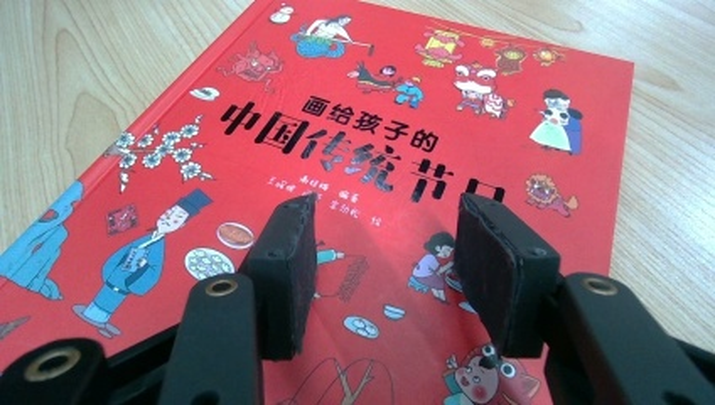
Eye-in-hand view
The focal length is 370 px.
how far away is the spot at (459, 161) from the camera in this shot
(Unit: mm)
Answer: roughly 129 millimeters
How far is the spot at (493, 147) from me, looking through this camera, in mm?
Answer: roughly 132 millimeters
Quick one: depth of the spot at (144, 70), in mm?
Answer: roughly 179 millimeters
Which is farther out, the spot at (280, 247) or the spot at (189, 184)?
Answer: the spot at (189, 184)
